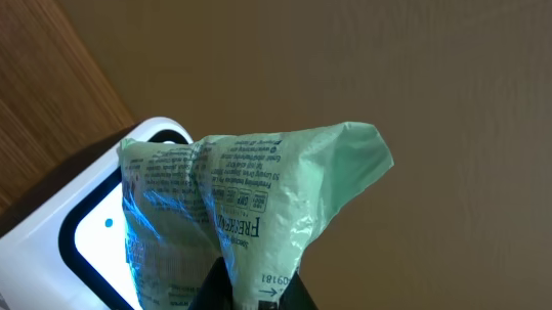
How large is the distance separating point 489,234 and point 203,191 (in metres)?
0.337

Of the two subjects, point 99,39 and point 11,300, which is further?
point 99,39

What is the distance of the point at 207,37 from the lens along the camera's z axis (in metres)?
0.252

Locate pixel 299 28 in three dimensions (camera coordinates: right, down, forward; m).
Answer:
(0.017, -0.093, 0.244)

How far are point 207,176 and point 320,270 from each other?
0.325 meters

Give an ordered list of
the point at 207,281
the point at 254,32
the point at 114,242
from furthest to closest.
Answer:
the point at 254,32
the point at 114,242
the point at 207,281

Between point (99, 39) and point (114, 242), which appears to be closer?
point (114, 242)

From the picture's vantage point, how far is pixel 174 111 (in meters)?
0.288

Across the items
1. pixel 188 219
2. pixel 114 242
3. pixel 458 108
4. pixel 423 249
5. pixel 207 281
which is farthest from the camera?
pixel 423 249

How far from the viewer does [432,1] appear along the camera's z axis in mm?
229

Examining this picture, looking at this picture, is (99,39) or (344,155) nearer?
(344,155)

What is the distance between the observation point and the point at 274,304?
73 mm

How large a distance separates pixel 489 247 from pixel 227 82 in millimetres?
300

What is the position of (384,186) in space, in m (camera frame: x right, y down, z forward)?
(0.099, 0.029, 0.313)

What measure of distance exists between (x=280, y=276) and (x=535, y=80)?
27.0 centimetres

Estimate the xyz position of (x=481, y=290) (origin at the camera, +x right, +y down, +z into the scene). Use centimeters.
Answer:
(22.3, 14.7, 37.4)

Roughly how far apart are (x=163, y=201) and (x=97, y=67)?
0.217 meters

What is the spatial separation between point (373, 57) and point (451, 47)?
0.176 ft

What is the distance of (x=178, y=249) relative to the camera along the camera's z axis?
10.4 cm

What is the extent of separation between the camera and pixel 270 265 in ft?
0.245

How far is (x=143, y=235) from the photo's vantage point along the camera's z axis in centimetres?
10.9

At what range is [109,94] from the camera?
0.269 metres

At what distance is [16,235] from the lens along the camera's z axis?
11.3cm
